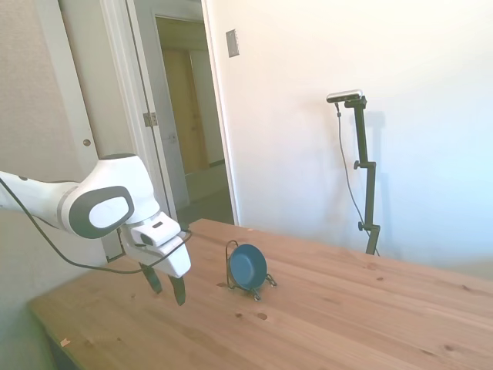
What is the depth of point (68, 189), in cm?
54.6
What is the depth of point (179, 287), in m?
0.657
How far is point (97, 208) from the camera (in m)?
0.510
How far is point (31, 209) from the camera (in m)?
0.543
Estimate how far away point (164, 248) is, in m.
0.581
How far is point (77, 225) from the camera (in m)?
0.500
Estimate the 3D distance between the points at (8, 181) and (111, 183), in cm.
16.0
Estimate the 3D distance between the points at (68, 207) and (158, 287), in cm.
31.6
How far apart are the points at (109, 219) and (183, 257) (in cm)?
16.1
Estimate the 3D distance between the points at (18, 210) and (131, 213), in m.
0.189
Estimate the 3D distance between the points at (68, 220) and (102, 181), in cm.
8.3
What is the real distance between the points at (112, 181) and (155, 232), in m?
0.125
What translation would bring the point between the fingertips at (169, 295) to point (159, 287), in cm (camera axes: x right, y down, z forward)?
-3.0, -0.9, 2.5
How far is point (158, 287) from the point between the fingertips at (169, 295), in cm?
4.1
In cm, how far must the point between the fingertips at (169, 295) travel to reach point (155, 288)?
4.3
